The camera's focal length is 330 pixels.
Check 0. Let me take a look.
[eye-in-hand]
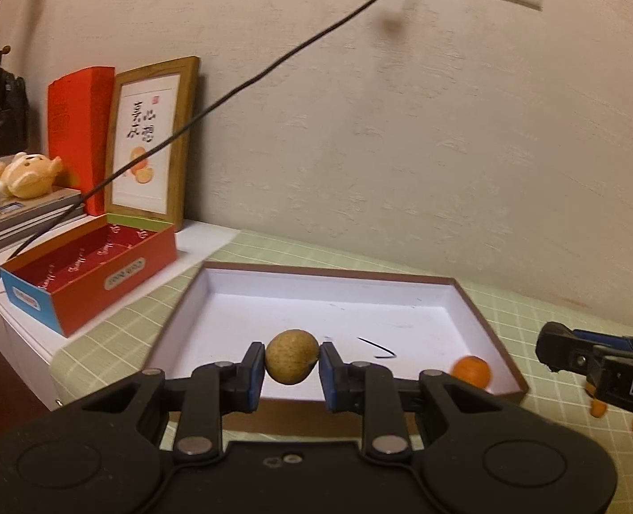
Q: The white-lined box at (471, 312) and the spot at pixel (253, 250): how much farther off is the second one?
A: 18.2 cm
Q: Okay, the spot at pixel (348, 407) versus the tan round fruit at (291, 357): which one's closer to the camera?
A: the spot at pixel (348, 407)
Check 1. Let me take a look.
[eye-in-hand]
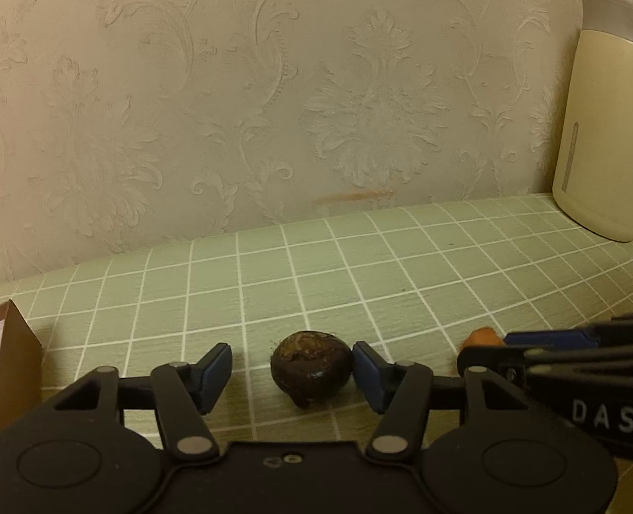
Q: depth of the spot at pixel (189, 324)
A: 19.0 cm
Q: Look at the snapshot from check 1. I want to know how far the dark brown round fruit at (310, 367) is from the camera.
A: 13.0 cm
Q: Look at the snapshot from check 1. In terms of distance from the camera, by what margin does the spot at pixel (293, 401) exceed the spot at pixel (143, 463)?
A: 9.5 cm
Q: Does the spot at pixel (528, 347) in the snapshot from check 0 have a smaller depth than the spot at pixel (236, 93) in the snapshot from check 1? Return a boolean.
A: false
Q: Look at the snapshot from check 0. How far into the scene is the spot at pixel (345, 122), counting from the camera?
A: 50.5 cm
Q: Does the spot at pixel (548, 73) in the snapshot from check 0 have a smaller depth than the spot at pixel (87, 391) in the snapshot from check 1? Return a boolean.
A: false
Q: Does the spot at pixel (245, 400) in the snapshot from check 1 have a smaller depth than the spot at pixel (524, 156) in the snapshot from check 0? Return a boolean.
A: true
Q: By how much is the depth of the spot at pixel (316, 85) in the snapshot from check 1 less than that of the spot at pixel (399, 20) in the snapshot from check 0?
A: 16.4 cm
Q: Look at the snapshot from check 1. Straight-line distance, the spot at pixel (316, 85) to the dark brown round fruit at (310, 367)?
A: 21.9 cm
